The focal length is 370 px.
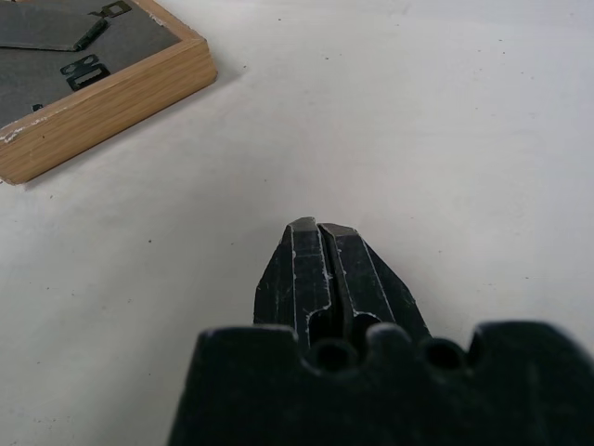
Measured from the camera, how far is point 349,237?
0.245 ft

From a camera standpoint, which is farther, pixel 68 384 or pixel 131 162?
pixel 131 162

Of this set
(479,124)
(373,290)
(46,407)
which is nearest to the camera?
(373,290)

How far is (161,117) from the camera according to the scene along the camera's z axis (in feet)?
0.52

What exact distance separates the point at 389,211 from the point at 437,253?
0.02 meters

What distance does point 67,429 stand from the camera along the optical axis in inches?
3.65

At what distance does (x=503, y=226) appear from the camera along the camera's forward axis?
0.11 meters

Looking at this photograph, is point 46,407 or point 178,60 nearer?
point 46,407

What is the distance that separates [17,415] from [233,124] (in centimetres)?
11.8

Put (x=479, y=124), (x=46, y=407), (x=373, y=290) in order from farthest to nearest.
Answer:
(x=479, y=124), (x=46, y=407), (x=373, y=290)

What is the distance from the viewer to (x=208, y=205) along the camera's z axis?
0.430 feet

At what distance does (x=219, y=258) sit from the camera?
11.7cm

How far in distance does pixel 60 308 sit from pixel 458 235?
12.6 centimetres

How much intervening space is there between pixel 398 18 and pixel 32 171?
0.18m

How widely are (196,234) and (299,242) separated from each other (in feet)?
0.19

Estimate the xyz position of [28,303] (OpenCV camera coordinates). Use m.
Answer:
(-0.084, 0.026, 0.116)

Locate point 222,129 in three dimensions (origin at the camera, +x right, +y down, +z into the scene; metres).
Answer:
(-0.029, -0.038, 0.152)

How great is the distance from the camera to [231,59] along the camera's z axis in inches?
6.90

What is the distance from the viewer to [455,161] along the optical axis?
131 millimetres

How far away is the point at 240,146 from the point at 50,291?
84 mm

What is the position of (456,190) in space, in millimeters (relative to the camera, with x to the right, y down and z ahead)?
(56, -11, 123)

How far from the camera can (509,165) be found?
0.13 meters

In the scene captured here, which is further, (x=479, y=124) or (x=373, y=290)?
(x=479, y=124)
